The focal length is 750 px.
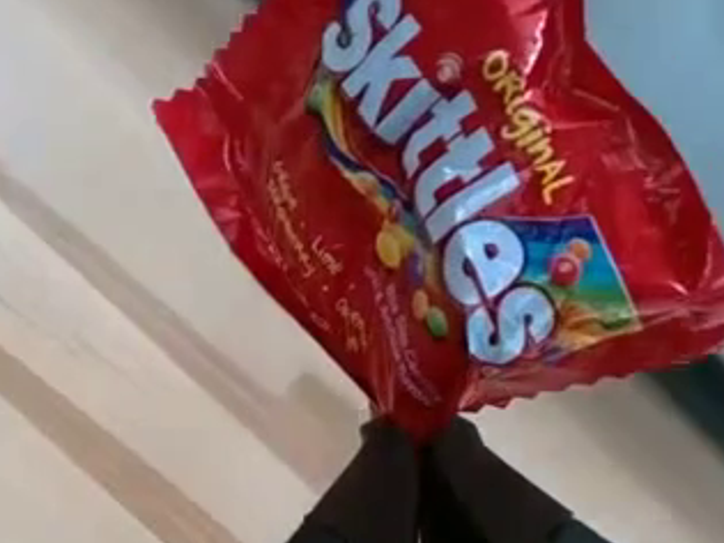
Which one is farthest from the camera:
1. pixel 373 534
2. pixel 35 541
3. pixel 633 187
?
pixel 35 541

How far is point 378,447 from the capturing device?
0.309ft

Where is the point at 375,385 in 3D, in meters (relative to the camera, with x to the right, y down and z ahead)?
(0.002, 0.015, 0.099)

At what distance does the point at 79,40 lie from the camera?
21.5 cm

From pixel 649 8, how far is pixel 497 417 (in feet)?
2.086

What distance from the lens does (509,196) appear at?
3.56 inches

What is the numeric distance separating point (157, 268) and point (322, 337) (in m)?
0.126

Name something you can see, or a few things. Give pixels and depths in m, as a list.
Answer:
- shiny red candy packet (456, 162): 0.093 m

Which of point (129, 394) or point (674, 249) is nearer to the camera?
point (674, 249)

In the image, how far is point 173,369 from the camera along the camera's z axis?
0.707 feet

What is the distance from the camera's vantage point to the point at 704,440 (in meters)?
0.224

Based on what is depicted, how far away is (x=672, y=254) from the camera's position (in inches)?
3.47

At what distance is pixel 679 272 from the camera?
0.088m

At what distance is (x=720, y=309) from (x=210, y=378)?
0.516ft

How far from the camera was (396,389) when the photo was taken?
0.097m

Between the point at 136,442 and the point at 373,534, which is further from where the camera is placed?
the point at 136,442

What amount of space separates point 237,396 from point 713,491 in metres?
0.148

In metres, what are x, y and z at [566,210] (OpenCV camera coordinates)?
(0.024, -0.007, 0.089)
